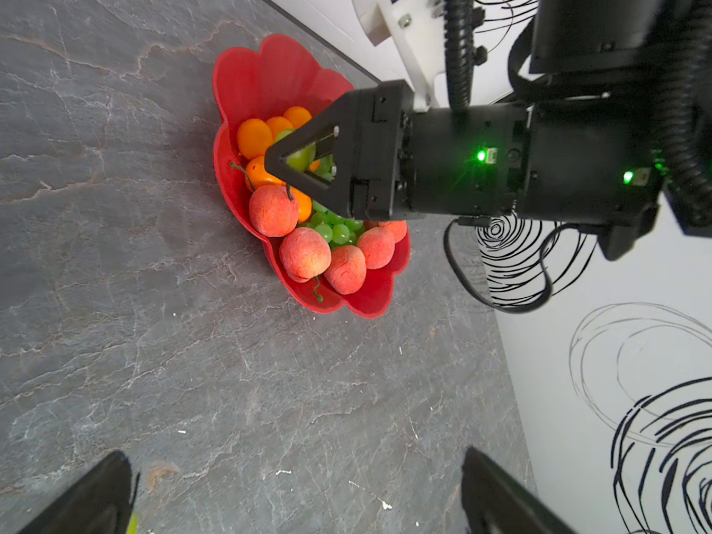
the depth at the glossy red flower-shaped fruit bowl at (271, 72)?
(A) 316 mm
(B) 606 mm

A

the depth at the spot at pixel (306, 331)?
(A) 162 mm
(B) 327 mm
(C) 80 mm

B

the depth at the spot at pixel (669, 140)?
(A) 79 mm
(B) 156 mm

B

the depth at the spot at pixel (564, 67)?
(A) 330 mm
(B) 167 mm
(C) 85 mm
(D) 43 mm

B

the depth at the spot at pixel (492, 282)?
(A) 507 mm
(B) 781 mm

B

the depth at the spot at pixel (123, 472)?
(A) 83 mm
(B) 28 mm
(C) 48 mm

A

